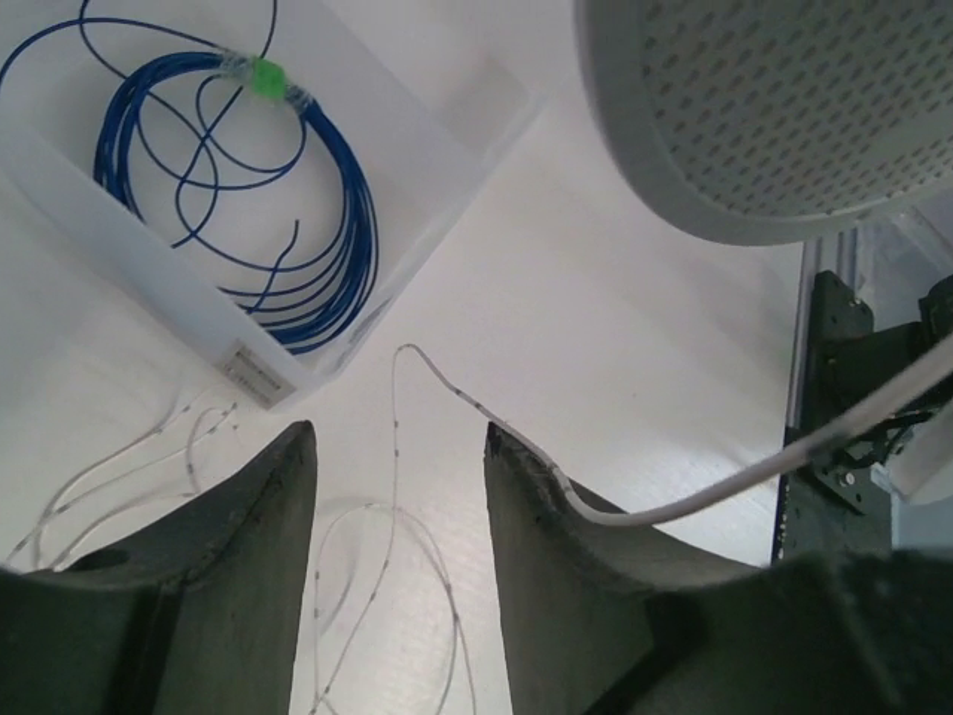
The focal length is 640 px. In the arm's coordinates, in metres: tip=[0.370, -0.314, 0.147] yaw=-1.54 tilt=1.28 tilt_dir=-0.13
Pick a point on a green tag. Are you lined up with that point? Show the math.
Green tag: pixel (270, 82)
Going straight down, the gripper lands at: (249, 506)
Error right in the picture ~ -0.012 m, ignoring height (the point only appears right of the landing spot because of the viewpoint)
Error up in the picture ~ 0.195 m
Picture right, in the arm's axes = (cos(yaw), sin(yaw)) = (cos(-1.54), sin(-1.54)) = (0.031, -1.000)
Picture up, in the arm's axes = (-sin(yaw), cos(yaw)) = (1.000, 0.031)
Move = error right * picture right + error up * picture up = -0.012 * (0.031, -1.000) + 0.195 * (1.000, 0.031) = (0.195, 0.018) m
Goal = tip + move = (0.370, -0.314) + (0.195, 0.018) = (0.565, -0.296) m
Distance to move = sqrt(0.195**2 + 0.018**2) = 0.196 m
Lined up (within 0.02 m)? 0.196 >= 0.02, so no
